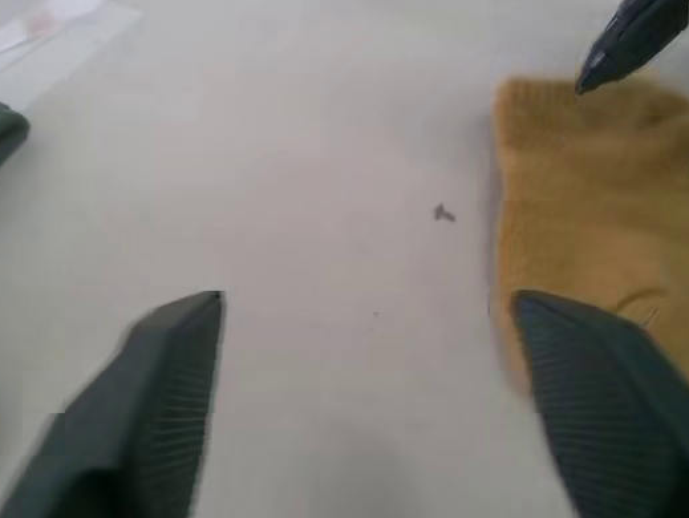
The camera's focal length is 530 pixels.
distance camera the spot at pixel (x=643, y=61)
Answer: 21.7 cm
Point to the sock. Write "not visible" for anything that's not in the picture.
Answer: (x=599, y=211)
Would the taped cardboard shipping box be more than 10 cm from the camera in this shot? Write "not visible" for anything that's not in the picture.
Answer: not visible
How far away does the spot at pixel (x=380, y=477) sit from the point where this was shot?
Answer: 12.7 cm
